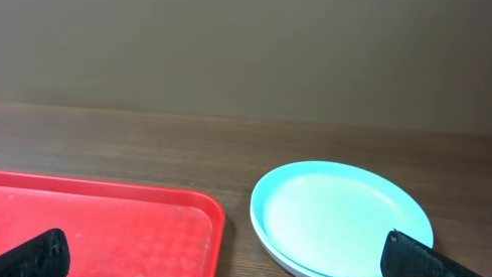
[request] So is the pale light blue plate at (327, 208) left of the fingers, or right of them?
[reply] Right, no doubt.
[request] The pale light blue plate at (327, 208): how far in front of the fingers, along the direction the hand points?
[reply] Close to 9 inches.
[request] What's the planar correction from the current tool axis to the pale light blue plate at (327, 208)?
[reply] Move 5 inches right and 7 inches down.
